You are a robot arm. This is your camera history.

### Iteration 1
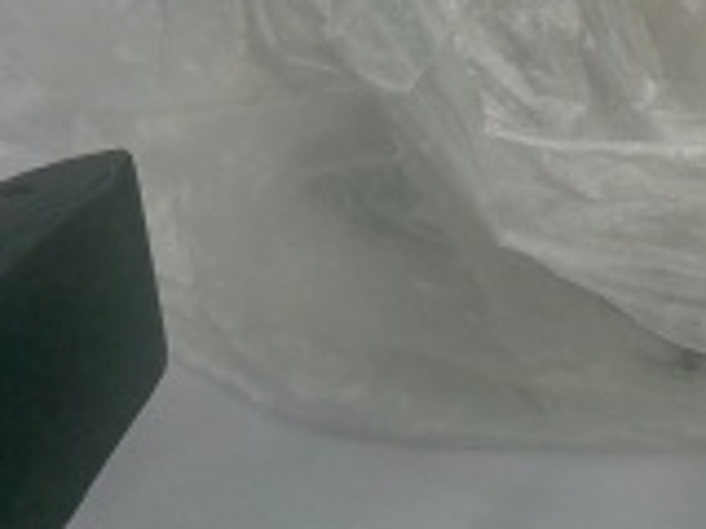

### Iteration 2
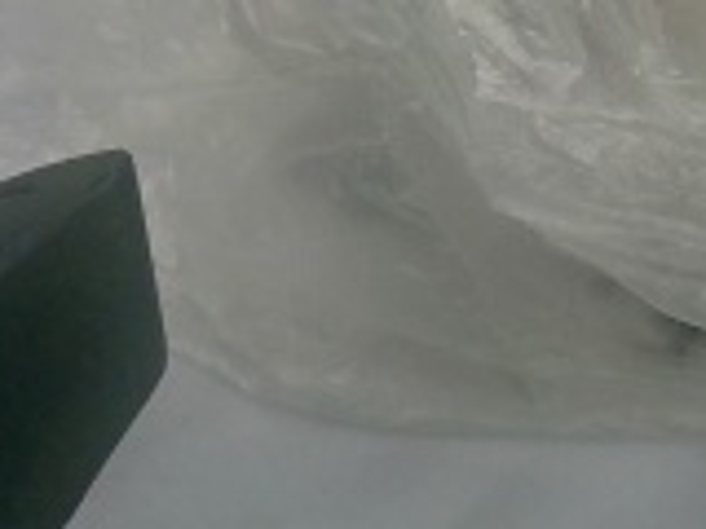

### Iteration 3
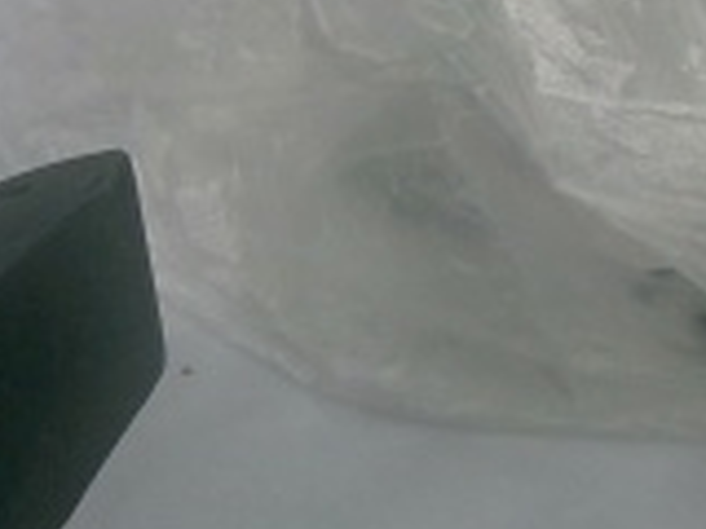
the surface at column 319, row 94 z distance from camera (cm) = 14
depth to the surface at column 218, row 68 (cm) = 15
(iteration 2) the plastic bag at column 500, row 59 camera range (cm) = 8
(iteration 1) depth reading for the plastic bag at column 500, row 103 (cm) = 8
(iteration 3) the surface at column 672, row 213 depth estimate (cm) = 8
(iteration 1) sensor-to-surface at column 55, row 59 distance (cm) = 15
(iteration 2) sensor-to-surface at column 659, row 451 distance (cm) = 14
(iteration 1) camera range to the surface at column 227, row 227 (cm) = 15
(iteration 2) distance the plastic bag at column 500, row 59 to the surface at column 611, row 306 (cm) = 7
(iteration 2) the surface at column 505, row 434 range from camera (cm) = 14
